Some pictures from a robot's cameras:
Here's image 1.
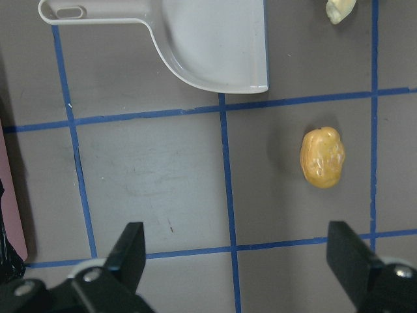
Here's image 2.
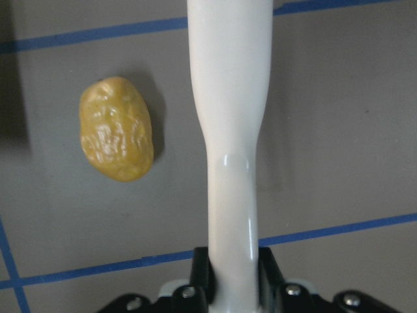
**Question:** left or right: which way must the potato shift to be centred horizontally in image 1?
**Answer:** Left

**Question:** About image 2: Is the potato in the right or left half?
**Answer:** Left

